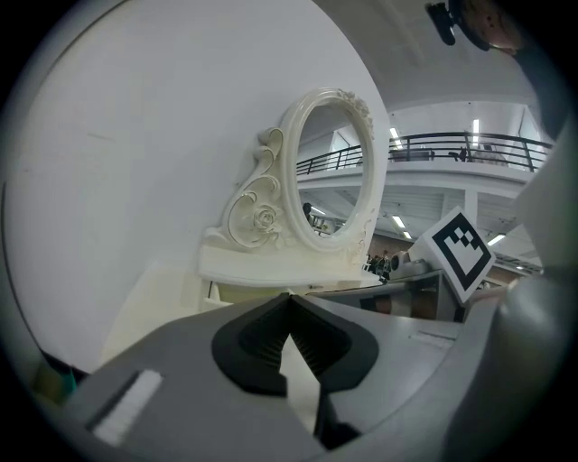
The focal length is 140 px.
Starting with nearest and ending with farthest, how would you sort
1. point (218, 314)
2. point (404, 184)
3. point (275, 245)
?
point (218, 314)
point (275, 245)
point (404, 184)

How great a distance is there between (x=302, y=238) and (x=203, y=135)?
382 mm

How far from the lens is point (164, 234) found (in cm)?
24.3

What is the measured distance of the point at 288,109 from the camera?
335 mm

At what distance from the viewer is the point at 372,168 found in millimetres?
600

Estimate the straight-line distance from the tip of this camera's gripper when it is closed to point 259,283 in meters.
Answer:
0.121

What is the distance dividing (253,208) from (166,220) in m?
0.204

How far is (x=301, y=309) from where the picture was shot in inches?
3.50

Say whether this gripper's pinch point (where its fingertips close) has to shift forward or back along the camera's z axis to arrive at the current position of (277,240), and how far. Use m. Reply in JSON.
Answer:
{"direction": "forward", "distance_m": 0.265}

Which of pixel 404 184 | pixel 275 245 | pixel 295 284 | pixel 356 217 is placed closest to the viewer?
pixel 295 284

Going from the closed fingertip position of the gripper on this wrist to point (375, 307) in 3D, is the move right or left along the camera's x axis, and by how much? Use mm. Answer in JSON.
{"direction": "right", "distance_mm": 64}

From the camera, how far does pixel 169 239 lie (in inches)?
9.84

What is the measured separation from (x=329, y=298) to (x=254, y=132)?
40.1 centimetres

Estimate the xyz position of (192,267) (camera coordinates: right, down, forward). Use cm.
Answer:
(-23.5, 9.3, 28.7)

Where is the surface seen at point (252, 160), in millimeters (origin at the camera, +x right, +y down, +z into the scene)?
(-95, -183, 328)

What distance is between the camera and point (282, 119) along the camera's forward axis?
1.121 feet

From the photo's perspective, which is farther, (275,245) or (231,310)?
(275,245)

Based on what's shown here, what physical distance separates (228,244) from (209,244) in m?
0.043

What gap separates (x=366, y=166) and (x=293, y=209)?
0.542 metres

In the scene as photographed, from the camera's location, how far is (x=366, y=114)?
474 mm

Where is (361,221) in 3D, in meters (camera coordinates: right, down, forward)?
(0.352, -0.040, 0.609)

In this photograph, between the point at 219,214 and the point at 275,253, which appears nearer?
the point at 219,214

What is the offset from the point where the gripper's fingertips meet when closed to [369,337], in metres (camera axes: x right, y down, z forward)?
(0.030, -0.003, -0.062)

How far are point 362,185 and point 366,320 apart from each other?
2.405 feet

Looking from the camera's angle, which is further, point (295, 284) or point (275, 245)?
point (275, 245)

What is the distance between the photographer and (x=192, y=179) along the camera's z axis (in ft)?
0.852

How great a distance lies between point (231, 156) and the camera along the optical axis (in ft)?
0.975
